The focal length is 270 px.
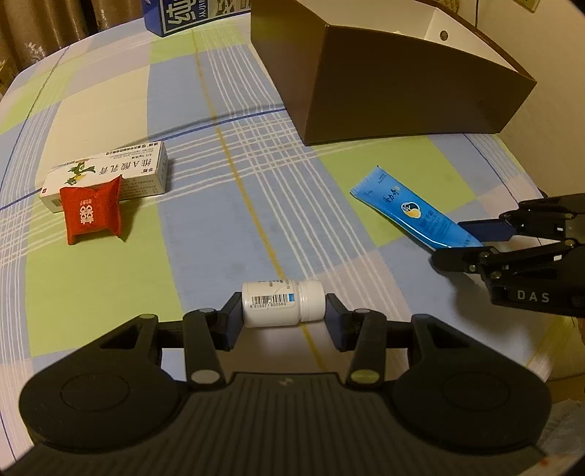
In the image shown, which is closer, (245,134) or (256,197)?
(256,197)

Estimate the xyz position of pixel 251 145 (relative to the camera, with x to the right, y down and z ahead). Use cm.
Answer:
(-3.2, -7.9, 23.9)

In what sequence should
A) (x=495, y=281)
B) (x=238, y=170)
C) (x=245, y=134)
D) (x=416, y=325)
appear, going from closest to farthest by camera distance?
(x=416, y=325), (x=495, y=281), (x=238, y=170), (x=245, y=134)

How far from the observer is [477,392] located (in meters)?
0.044

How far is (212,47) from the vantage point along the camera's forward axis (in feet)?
1.066

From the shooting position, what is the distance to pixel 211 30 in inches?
14.09

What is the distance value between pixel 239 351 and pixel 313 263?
7.8 cm

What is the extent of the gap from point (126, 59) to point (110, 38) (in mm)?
158

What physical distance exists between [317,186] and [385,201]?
59 mm

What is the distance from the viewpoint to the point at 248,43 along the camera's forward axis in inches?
13.22

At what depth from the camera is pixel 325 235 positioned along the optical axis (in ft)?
0.661

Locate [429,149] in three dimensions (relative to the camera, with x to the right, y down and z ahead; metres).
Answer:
(0.159, -0.091, 0.263)

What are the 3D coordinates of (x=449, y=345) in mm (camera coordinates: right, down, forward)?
(54, 37, 73)

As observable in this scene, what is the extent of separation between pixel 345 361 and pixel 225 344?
0.093 m

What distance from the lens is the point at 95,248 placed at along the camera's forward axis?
17.8 cm

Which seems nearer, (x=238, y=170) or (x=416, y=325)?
(x=416, y=325)

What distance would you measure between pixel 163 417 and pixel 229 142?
0.231 m

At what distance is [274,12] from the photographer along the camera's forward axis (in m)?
0.210

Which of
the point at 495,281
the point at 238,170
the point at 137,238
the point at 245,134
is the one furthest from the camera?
the point at 245,134

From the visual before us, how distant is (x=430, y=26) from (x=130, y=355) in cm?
60.2

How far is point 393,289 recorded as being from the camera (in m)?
0.185

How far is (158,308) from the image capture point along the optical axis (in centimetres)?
16.4

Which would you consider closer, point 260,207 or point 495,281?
point 495,281
